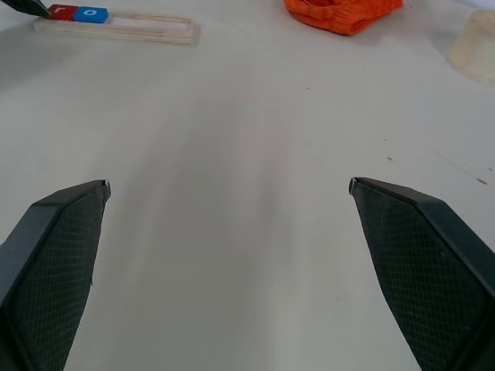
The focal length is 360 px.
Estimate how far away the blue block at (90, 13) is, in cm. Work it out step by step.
Real size ≈ 3.4 cm
Endpoints: (75, 13), (108, 15)
Size in pixels = sqrt((108 - 75)^2 + (15 - 13)^2) = 33 px
Distance from the camera = focal length * real size / size in pixels = 360 * 3.4 / 33 = 37.1 cm
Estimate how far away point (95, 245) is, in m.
0.094
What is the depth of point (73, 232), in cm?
7.7
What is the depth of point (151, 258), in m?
0.199
